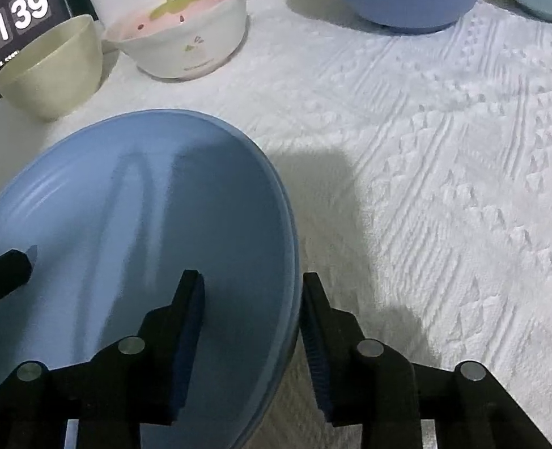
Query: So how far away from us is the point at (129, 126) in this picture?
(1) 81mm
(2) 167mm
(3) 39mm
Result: (2) 167mm
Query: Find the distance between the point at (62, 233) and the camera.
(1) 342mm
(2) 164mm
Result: (2) 164mm
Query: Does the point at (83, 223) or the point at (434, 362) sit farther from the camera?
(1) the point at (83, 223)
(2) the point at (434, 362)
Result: (1) the point at (83, 223)
